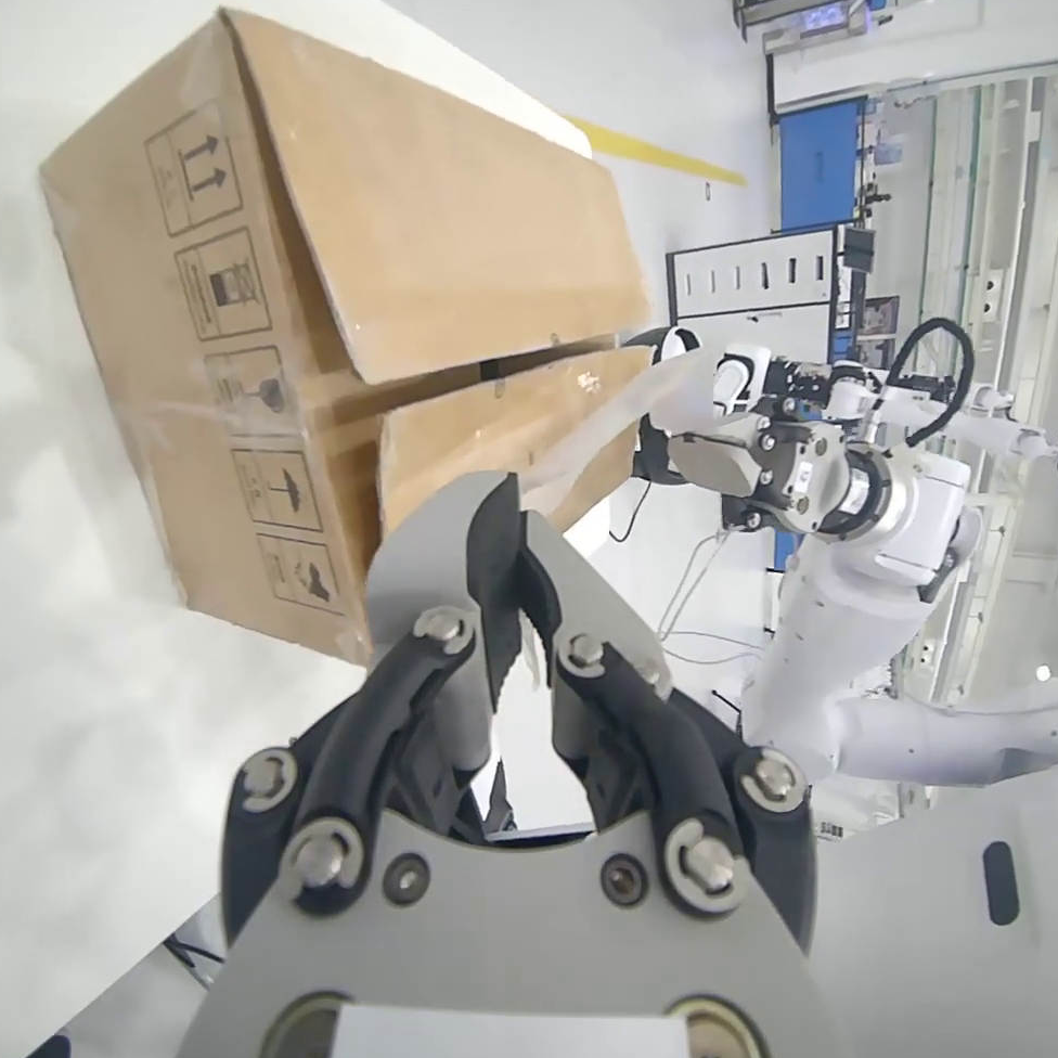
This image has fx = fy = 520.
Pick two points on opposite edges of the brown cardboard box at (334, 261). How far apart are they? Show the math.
Real span ≈ 24.8 cm
Edge pixels: (143, 481), (472, 105)
Span in the image = √((472 - 143)² + (481 - 105)²) = 500 px
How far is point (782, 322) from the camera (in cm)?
269.3
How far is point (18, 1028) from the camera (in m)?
0.23
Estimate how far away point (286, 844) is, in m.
0.07
